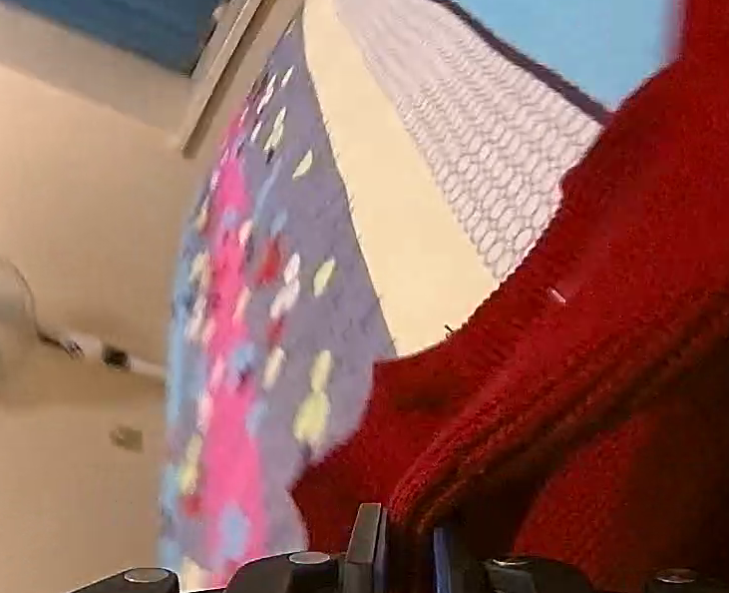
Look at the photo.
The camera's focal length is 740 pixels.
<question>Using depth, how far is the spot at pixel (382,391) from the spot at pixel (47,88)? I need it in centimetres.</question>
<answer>About 178.6 cm.</answer>
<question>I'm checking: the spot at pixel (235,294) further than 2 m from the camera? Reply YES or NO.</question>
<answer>NO.</answer>
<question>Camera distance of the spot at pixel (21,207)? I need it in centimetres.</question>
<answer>About 197.6 cm.</answer>
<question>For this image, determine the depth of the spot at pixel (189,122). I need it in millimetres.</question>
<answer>About 2013 mm.</answer>
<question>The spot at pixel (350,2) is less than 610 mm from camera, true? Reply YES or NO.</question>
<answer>NO.</answer>
